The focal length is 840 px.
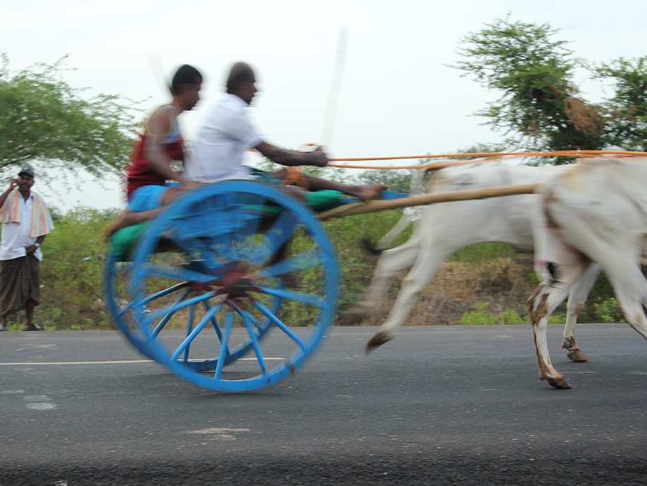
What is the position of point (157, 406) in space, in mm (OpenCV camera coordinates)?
(-978, 961, 4983)

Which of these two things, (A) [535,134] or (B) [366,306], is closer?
(B) [366,306]

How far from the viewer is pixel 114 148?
1352 cm

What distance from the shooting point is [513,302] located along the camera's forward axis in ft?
43.1

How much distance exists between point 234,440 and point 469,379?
7.78 feet

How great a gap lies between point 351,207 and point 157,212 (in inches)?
52.9

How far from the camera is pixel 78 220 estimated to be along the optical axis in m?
14.0

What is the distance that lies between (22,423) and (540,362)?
10.9ft

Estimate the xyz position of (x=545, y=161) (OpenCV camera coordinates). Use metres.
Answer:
(3.41, -1.25, 12.97)

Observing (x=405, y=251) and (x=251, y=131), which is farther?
(x=405, y=251)

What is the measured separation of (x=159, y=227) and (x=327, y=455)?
164cm

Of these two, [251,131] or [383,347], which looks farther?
[383,347]

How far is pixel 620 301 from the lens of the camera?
5.87 m

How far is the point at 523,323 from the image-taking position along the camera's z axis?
11645mm

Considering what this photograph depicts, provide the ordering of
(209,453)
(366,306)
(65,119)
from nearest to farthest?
1. (209,453)
2. (366,306)
3. (65,119)

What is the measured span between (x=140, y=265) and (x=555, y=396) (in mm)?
2763

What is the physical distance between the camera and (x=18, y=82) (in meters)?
13.1

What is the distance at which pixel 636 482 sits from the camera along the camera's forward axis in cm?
377

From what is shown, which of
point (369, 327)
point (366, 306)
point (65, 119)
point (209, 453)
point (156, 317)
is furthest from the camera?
point (65, 119)

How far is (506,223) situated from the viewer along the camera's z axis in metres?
6.88

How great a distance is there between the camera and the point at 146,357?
545cm

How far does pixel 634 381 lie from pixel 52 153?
9.95m

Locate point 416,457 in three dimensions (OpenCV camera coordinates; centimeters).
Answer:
(43, 101, 396)
